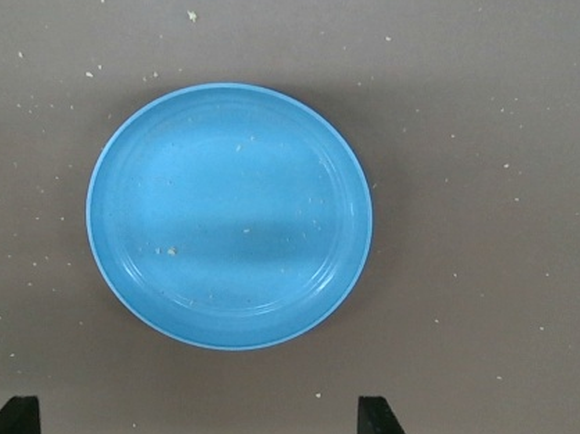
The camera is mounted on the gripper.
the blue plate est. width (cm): 20
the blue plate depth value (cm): 39
